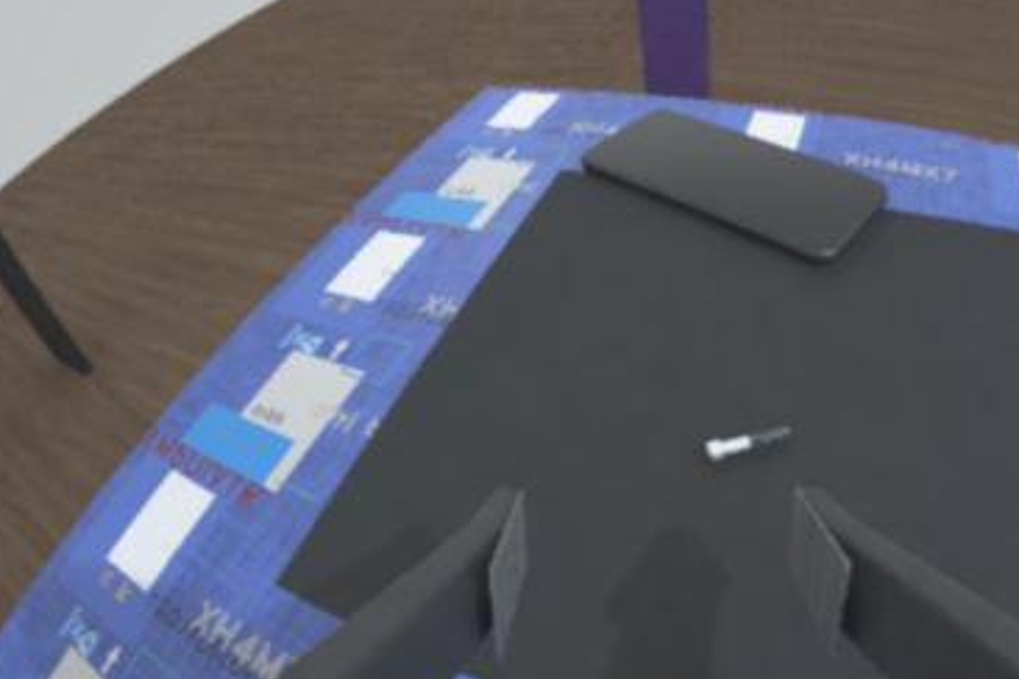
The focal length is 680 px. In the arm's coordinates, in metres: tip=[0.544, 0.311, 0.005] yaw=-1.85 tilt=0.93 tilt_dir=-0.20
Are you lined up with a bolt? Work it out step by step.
Bolt: at (744, 443)
Where the gripper would land, going straight down: (665, 590)
Gap right in the image: about 0.026 m
Gap up in the image: about 0.046 m
Image right, in the arm's axes = (cos(yaw), sin(yaw)) = (cos(-1.85), sin(-1.85)) = (-0.276, -0.961)
Image up, in the arm's axes = (-sin(yaw), cos(yaw)) = (0.961, -0.276)
Move = gap right * image right + gap up * image up = 0.026 * (-0.276, -0.961) + 0.046 * (0.961, -0.276) = (0.037, -0.038) m
Target = tip + move = (0.544, 0.311) + (0.037, -0.038) = (0.581, 0.273) m
Length of the move = sqrt(0.037^2 + (-0.038)^2) = 0.053 m
Lined up (within 0.02 m)? 0.053 >= 0.02, so no
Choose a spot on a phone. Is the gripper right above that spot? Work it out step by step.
Phone: at (741, 185)
Where the gripper would land, going straight down: (665, 590)
Gap right in the image: about 0.044 m
Gap up in the image: about 0.187 m
Image right, in the arm's axes = (cos(yaw), sin(yaw)) = (cos(-1.85), sin(-1.85)) = (-0.276, -0.961)
Image up, in the arm's axes = (-sin(yaw), cos(yaw)) = (0.961, -0.276)
Move = gap right * image right + gap up * image up = 0.044 * (-0.276, -0.961) + 0.187 * (0.961, -0.276) = (0.168, -0.094) m
Target = tip + move = (0.544, 0.311) + (0.168, -0.094) = (0.712, 0.217) m
Length of the move = sqrt(0.168^2 + (-0.094)^2) = 0.193 m
Lined up (within 0.02 m)? 0.193 >= 0.02, so no
